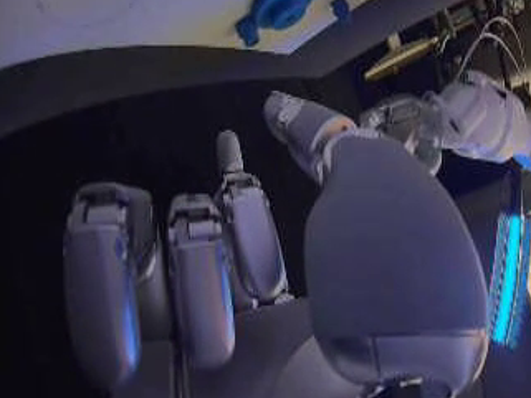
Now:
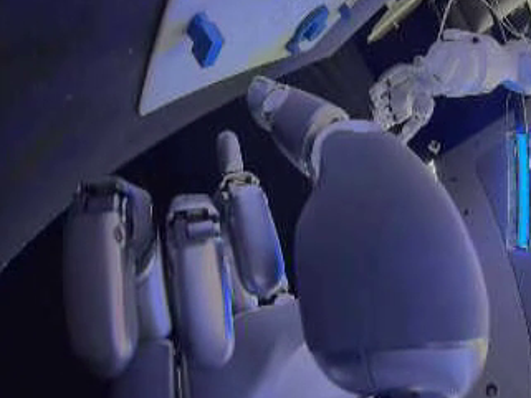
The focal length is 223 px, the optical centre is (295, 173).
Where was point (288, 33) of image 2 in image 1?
[244, 4]
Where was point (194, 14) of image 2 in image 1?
out of view
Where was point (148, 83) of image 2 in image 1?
out of view
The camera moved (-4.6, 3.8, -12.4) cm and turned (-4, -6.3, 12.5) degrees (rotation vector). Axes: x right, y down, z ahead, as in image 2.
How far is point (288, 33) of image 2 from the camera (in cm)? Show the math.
Same point in image 1: (244, 4)
Lens distortion: too large to triangulate
Depth ≈ 29.1 cm
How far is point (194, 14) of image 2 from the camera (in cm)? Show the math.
Same point in image 1: out of view, so can't triangulate
Depth ≈ 12.4 cm
